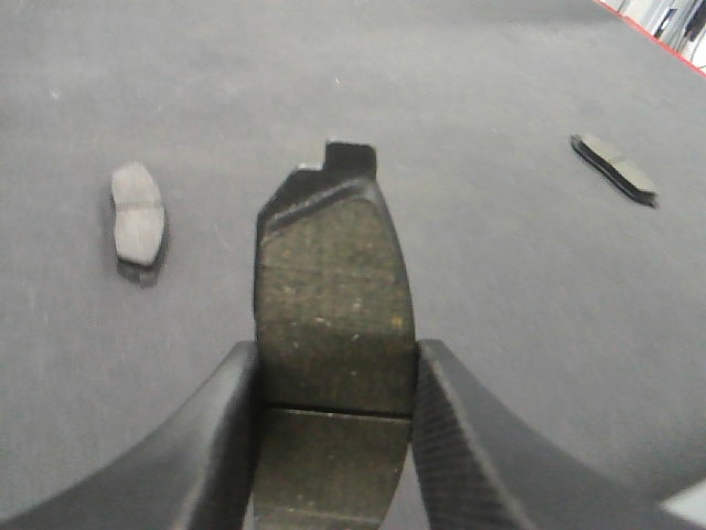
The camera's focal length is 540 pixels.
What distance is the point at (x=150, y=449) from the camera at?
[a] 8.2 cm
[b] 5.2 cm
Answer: a
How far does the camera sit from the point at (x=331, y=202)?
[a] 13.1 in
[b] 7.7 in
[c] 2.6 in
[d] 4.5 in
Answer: d
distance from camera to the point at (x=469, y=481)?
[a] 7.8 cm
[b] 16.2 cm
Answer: a
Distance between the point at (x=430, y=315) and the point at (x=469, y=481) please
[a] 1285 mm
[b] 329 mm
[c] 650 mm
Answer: b
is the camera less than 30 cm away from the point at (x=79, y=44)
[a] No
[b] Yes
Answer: a
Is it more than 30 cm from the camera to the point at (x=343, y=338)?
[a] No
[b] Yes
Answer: a
